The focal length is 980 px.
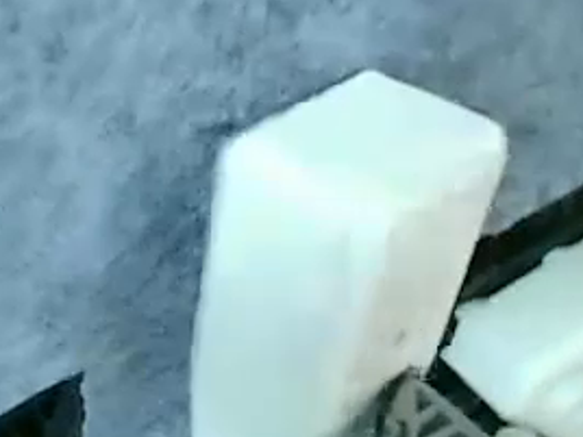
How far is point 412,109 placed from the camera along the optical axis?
13.8cm

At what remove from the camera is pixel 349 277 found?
0.414ft

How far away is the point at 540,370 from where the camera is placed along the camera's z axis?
0.16 metres

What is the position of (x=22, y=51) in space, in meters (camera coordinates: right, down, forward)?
(-0.032, -0.020, 0.116)

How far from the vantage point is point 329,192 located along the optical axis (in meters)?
0.12

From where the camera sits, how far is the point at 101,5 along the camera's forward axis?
4.66 inches

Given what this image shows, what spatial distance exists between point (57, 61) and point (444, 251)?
0.06 m

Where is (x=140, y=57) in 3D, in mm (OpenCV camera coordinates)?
(-19, -20, 124)

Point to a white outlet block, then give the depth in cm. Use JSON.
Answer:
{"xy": [349, 288], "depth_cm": 12.7}

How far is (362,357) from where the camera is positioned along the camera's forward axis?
135 millimetres

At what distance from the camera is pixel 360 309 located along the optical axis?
129 millimetres

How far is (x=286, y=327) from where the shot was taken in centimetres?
13.5
